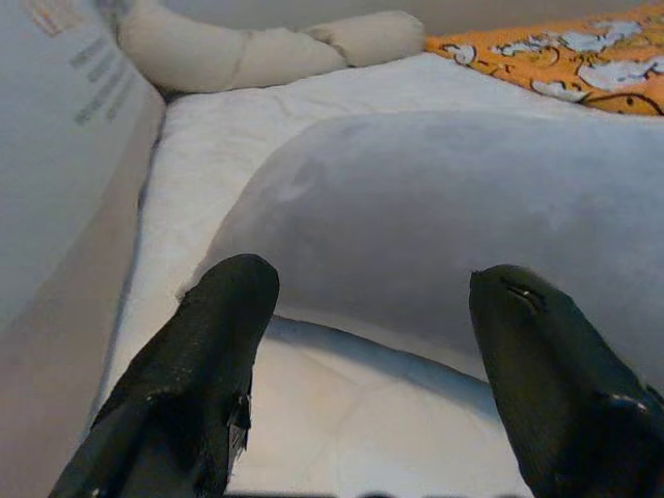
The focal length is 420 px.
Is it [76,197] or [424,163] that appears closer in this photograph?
[424,163]

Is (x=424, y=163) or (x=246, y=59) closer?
(x=424, y=163)

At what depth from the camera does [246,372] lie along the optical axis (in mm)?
81

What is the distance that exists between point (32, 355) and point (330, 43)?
95.1 centimetres

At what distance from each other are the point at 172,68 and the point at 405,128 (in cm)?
77.1

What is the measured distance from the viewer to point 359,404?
29.2 centimetres

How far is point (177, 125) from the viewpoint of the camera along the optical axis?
2.660ft

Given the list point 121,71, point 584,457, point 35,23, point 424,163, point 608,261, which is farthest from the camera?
point 121,71

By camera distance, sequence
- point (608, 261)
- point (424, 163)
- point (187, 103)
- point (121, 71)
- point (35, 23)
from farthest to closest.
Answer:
1. point (187, 103)
2. point (121, 71)
3. point (35, 23)
4. point (424, 163)
5. point (608, 261)

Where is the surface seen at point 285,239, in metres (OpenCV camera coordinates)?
(-0.032, -0.006, 0.284)

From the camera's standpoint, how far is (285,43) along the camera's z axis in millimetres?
964

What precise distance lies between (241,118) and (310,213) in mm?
592

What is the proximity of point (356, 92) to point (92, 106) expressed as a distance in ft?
1.717

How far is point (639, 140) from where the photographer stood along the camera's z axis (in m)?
0.256

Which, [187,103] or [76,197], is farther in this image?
[187,103]

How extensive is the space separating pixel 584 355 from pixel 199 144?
2.442ft

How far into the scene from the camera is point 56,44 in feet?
1.556

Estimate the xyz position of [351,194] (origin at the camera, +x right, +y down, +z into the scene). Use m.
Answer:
(0.011, -0.035, 0.278)

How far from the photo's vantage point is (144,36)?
0.864 m

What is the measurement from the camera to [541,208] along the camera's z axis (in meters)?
0.237

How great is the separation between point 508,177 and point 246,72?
2.707ft

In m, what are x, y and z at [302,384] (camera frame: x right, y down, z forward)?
(-0.023, 0.100, 0.308)

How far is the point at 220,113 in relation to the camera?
838mm
